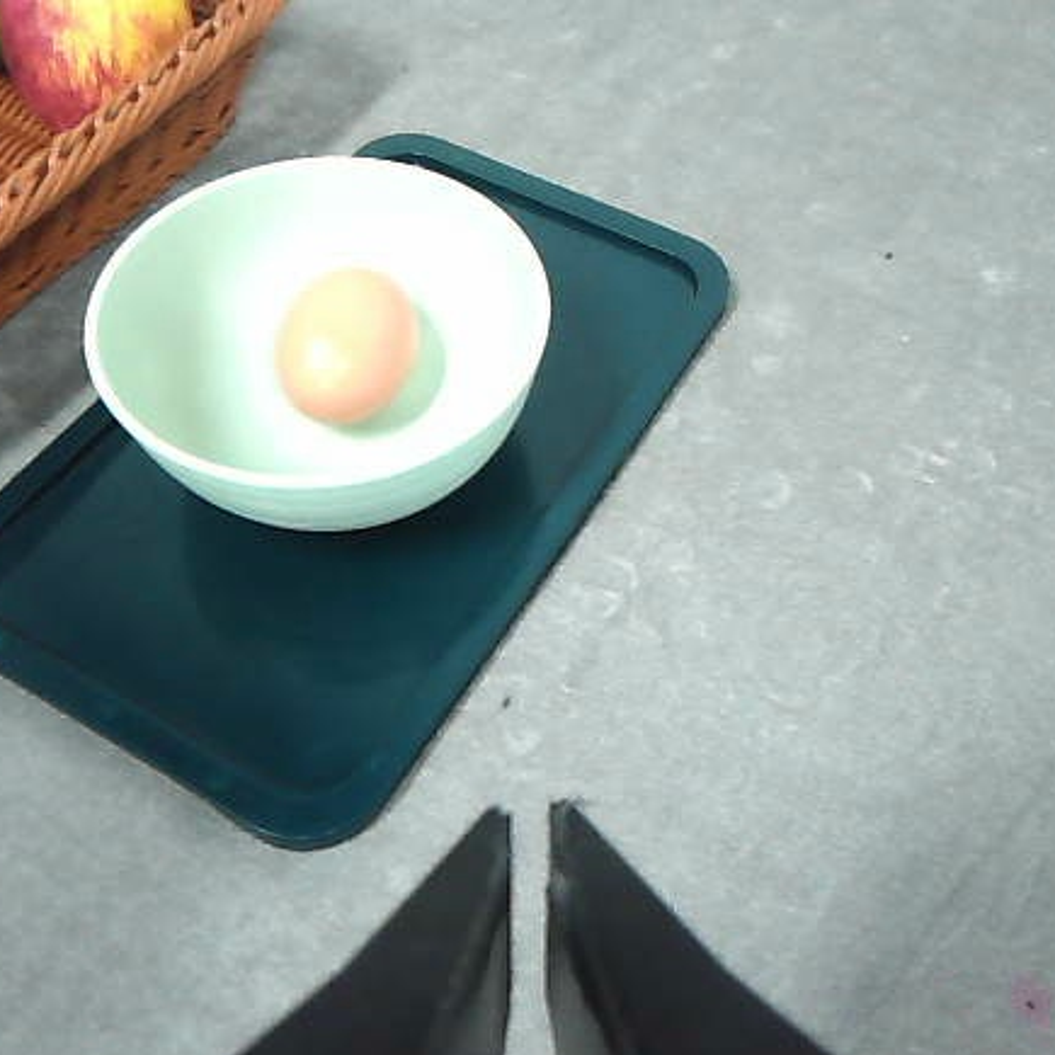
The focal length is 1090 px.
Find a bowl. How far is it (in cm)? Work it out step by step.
Location: (192, 297)
Endpoints: (106, 266), (522, 405)
Apparent size = sqrt((522 - 106)**2 + (405 - 266)**2) = 439 px
Actual size ~ 13.4 cm
Depth = focal length * actual size / apparent size = 1090 * 13.4 / 439 = 33.3 cm
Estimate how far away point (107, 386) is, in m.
0.304
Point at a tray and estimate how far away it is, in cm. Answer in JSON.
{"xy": [277, 668], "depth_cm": 32.7}
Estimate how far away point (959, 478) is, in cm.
37.2
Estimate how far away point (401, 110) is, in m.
0.472
